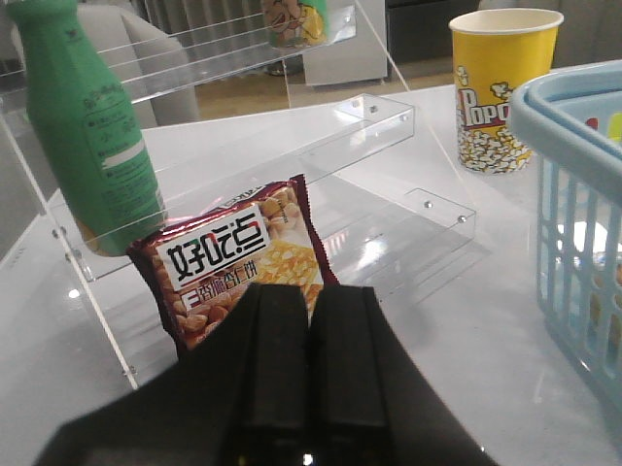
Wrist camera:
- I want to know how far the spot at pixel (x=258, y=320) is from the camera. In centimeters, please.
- about 9.7 cm
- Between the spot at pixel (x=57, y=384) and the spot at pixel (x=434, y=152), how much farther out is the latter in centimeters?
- about 28.8 cm
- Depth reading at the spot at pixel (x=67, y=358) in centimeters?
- about 41.8 cm
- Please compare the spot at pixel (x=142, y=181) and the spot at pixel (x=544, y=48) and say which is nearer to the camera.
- the spot at pixel (x=142, y=181)
